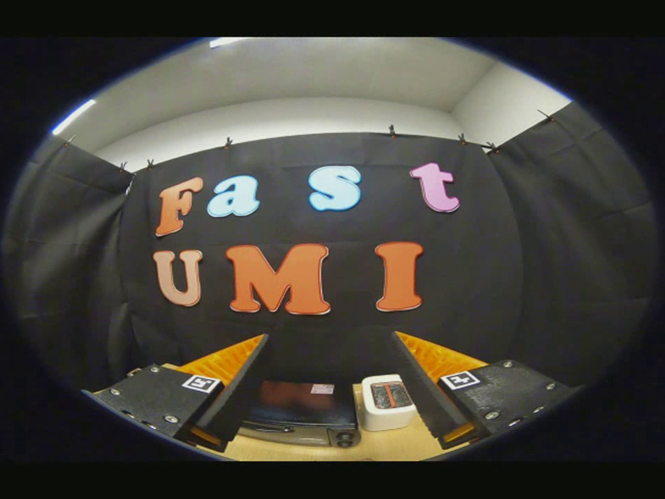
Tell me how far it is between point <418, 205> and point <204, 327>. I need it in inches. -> approx. 37.6 in
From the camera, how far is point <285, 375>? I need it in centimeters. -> approx. 71.2 cm
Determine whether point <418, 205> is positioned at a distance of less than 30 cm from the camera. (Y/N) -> N
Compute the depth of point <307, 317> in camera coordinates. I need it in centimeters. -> approx. 71.7 cm
